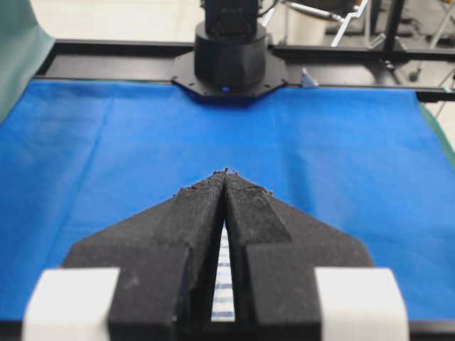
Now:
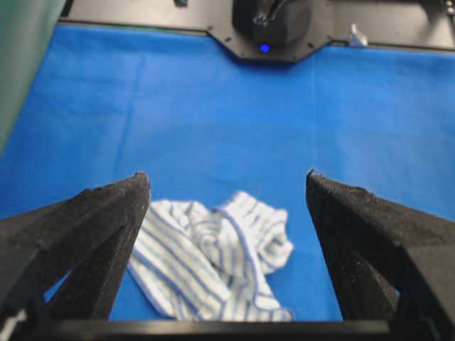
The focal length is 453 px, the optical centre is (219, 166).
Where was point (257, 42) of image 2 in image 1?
[218, 84]
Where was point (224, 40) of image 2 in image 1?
[188, 85]
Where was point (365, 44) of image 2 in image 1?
[316, 85]
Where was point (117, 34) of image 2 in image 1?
[88, 86]
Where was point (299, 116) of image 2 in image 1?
[261, 136]
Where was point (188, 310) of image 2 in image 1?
hidden
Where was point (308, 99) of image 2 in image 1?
[269, 125]
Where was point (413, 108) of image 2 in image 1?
[366, 127]
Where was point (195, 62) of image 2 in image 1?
[161, 104]
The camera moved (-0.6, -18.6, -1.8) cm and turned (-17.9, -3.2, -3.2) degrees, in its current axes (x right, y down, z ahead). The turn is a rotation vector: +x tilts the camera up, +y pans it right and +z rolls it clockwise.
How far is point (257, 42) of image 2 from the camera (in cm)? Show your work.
Same point in image 1: (218, 84)
Lens distortion: small
Corrected for the turn = (218, 84) rotated by (17.9, 3.2, 3.2) degrees = (254, -76)
Disparity in y = -76 - 42 = -118 px
Pixels from centre = -76 - 166 = -242 px
Depth = (focal length * move down - pixels from centre * move ahead) / disparity = (453 * (-18.6) - (-242) * (-1.8)) / (-118) = (-8425.8 - 435.6) / (-118) = -8861.4 / (-118) = 75.1 cm
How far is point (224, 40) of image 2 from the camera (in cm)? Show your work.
Same point in image 1: (188, 85)
Lens distortion: small
Corrected for the turn = (188, 85) rotated by (17.9, 3.2, 3.2) degrees = (221, -76)
Disparity in y = -76 - 40 = -116 px
Pixels from centre = -76 - 166 = -242 px
Depth = (focal length * move down - pixels from centre * move ahead) / disparity = (453 * (-18.6) - (-242) * (-1.8)) / (-116) = (-8425.8 - 435.6) / (-116) = -8861.4 / (-116) = 76.4 cm
